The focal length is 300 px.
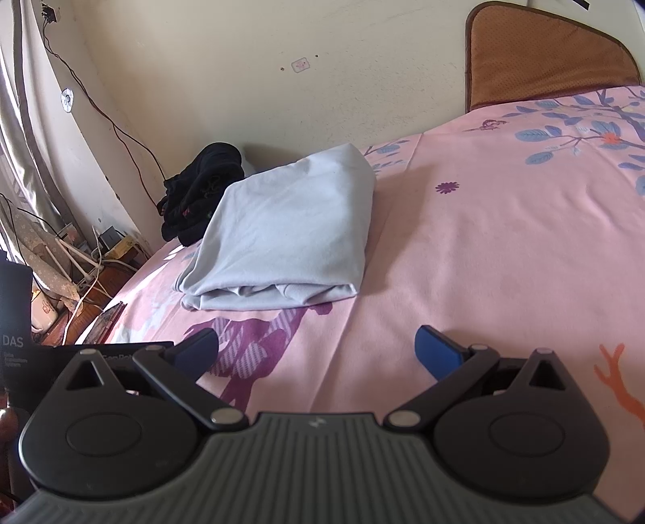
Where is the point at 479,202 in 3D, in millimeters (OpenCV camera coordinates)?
(138, -47, 218)

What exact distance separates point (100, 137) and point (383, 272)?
86.6cm

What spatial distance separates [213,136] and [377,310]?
646mm

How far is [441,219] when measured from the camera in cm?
22.7

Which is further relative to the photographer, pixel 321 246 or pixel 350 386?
pixel 321 246

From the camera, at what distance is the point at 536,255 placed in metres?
0.145

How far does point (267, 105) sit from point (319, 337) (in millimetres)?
546

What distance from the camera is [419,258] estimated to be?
0.201 metres

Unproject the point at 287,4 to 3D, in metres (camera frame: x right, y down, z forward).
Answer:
(-0.049, -0.483, 0.413)

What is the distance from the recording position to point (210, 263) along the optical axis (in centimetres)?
31.6

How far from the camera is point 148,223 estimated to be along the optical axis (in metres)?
0.781

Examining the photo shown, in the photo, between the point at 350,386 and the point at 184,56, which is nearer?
the point at 350,386

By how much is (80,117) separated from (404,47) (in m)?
0.838

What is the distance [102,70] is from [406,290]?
39.53 inches

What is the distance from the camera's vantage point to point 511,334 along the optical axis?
11.9 centimetres

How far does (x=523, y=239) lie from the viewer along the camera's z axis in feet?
0.531

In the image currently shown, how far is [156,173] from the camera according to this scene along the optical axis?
31.05 inches

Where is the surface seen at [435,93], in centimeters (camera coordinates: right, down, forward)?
(21.9, -29.6, 44.5)

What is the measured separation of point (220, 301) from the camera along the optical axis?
0.269 m

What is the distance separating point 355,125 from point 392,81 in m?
0.117

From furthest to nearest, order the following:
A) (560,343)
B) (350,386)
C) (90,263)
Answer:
(90,263)
(350,386)
(560,343)

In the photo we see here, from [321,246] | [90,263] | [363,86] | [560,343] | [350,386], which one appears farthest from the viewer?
[90,263]

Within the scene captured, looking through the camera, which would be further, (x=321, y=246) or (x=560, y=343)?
(x=321, y=246)
